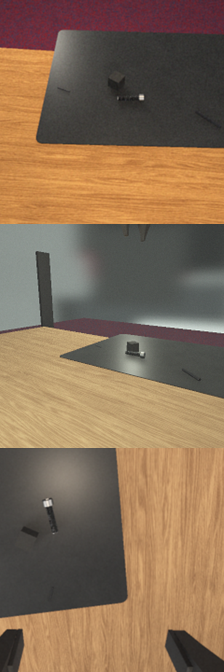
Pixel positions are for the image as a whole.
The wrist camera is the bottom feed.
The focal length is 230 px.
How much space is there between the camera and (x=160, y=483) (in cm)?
40.0

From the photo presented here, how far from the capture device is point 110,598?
477 millimetres

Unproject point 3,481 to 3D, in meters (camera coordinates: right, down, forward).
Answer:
(-0.182, -0.131, 0.349)

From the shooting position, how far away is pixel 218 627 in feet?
1.81

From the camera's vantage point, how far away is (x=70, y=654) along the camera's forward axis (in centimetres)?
52.5

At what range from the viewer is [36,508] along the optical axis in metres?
0.38

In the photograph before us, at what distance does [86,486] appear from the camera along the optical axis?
0.38 m

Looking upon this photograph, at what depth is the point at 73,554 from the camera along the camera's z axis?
425mm

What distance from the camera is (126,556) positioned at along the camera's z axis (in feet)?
1.47

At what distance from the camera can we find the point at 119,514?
1.339 feet

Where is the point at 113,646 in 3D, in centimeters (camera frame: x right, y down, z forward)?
(0.0, 18.9, 53.4)

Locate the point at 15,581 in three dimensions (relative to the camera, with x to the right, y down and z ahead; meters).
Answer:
(-0.188, 0.043, 0.428)
